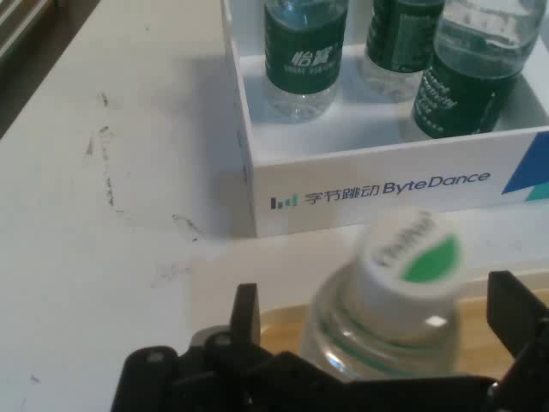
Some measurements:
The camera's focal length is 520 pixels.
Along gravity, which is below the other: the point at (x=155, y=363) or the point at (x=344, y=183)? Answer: The point at (x=344, y=183) is lower.
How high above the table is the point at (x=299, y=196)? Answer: It's 4.4 cm up.
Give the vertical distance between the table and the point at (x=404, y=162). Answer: It's 6.5 cm up.
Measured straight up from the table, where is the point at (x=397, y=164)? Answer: Its height is 6.4 cm.
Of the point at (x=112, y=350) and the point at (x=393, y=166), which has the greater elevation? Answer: The point at (x=393, y=166) is higher.
